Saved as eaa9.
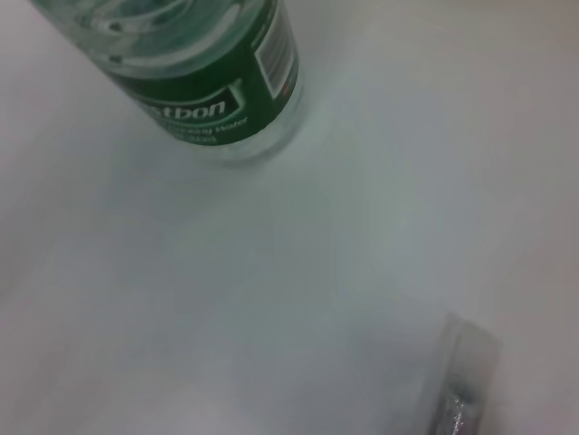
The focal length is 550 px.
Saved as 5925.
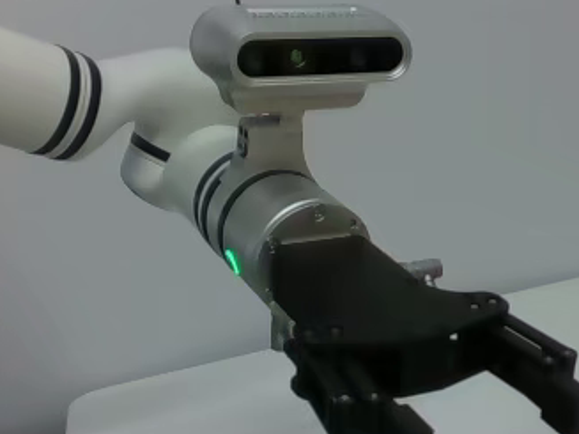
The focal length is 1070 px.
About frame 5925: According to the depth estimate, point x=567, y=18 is 91.0 centimetres from the camera.
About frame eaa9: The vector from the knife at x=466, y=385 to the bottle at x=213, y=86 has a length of 12.9 centimetres.
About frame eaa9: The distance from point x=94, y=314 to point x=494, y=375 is 14.8 centimetres.
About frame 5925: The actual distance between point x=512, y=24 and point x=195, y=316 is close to 36.2 centimetres.
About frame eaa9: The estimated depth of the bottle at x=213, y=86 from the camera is 15.1 centimetres.
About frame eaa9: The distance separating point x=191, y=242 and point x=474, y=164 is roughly 11.2 centimetres.
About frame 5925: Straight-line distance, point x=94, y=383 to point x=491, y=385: 33.2 centimetres.
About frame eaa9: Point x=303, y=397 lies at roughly 19.6 centimetres from the camera.
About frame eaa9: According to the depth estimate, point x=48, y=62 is 24.0 centimetres from the camera.
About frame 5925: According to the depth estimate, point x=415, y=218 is 91.4 centimetres from the camera.
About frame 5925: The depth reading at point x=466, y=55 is 89.7 centimetres.
